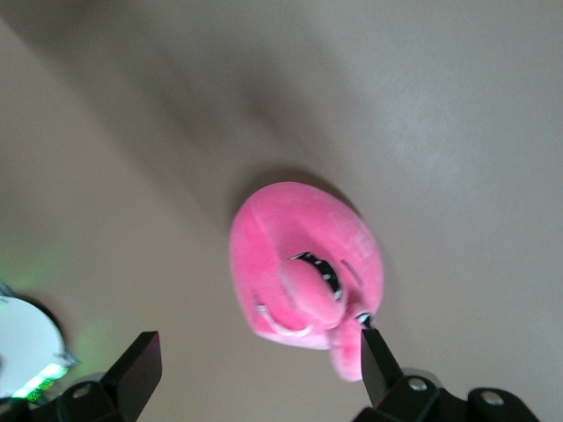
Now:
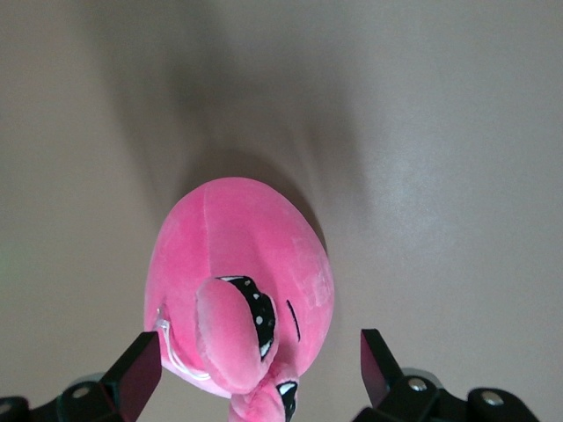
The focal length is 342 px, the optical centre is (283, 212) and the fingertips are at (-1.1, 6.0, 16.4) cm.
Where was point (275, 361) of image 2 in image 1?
[349, 303]
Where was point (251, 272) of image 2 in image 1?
[307, 248]
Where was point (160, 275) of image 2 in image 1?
[244, 276]
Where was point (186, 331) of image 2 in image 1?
[278, 307]
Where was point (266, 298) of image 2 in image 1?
[325, 263]
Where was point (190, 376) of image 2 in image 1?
[293, 337]
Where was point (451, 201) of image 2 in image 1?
[444, 137]
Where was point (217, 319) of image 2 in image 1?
[299, 283]
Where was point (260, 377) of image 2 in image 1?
[341, 313]
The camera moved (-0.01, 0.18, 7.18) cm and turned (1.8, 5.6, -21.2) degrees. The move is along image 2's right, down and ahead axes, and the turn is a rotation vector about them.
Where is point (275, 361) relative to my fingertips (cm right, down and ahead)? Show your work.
Same point in image 1: (349, 303)
Lens distortion: small
Corrected for the turn = (349, 303) rotated by (-1.8, -5.6, 21.2) degrees = (277, 325)
Shift in y = 325 - 361 = -36 px
Pixels from centre = 325 - 212 = 113 px
Depth = (focal length * move down - pixels from centre * move ahead) / shift = (342 * 0.18 - 113 * 7.18) / (-36) = (61.56 - 811.34) / (-36) = -749.78 / (-36) = 20.8 cm
Right of the camera = (x - centre x) * depth / focal length = (275 - 283) * 20.8 / 342 = -0.5 cm
Down from the camera = (y - centre y) * depth / focal length = (361 - 212) * 20.8 / 342 = 9.1 cm
Offset = (right, down, depth) - fingertips = (-0.5, 9.1, 20.8) - (-1.1, 6.0, 16.4) = (0.6, 3.1, 4.4) cm
If I closed now, would that point be between the fingertips? no
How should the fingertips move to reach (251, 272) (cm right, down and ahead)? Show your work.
Same point in image 1: (307, 248)
Lens distortion: small
Corrected for the turn = (307, 248) rotated by (-1.8, -5.6, 21.2) degrees = (258, 259)
Shift in y = 259 - 272 = -13 px
Pixels from centre = 259 - 212 = 47 px
Depth = (focal length * move down - pixels from centre * move ahead) / shift = (342 * 0.18 - 47 * 7.18) / (-13) = (61.56 - 337.46) / (-13) = -275.9 / (-13) = 21.2 cm
Right of the camera = (x - centre x) * depth / focal length = (251 - 283) * 21.2 / 342 = -2.0 cm
Down from the camera = (y - centre y) * depth / focal length = (272 - 212) * 21.2 / 342 = 3.7 cm
Offset = (right, down, depth) - fingertips = (-2.0, 3.7, 21.2) - (-1.1, 6.0, 16.4) = (-0.9, -2.3, 4.8) cm
If I closed now, would that point be between the fingertips? no
